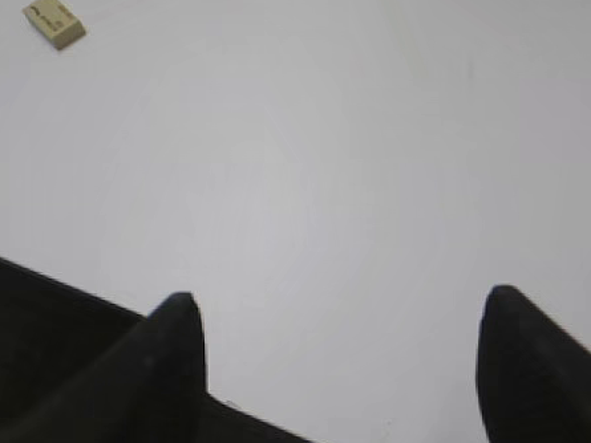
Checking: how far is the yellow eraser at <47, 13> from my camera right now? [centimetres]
40.0 centimetres
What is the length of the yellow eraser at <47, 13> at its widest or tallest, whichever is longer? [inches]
1.3 inches
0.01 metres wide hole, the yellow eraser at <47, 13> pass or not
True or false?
false
